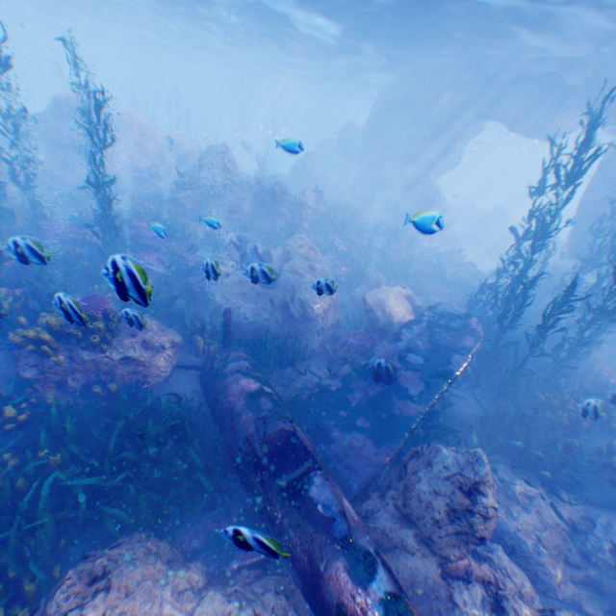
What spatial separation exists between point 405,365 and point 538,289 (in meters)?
14.6

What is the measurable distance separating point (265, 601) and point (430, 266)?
18.9m

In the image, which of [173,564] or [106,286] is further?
[106,286]

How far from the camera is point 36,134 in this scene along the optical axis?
21.8 meters

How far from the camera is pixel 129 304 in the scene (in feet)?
31.7

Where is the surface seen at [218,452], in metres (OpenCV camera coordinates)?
(-1.78, 2.87, 6.09)

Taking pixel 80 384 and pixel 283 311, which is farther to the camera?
pixel 283 311

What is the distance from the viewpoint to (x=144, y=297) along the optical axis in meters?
3.10

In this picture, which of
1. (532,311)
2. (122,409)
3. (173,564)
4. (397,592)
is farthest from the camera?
(532,311)

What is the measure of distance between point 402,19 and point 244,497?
23350mm

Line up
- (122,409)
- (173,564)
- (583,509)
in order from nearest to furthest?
1. (173,564)
2. (122,409)
3. (583,509)

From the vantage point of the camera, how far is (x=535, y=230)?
9.67 meters

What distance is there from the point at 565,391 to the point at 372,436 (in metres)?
7.65

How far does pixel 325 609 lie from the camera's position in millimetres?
3553

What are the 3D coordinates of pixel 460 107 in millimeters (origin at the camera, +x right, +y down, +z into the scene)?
(11083, -14579, 22375)

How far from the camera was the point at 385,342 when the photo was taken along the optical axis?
28.2 ft

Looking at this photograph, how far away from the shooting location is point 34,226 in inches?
515

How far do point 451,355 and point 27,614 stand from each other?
8.56 metres

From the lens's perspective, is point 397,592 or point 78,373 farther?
point 78,373

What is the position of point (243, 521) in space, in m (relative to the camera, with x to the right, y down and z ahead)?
(-1.10, 3.65, 5.27)

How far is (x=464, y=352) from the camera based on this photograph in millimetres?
7871

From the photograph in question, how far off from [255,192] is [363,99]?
3891cm

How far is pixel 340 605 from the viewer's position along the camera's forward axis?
3.41 metres
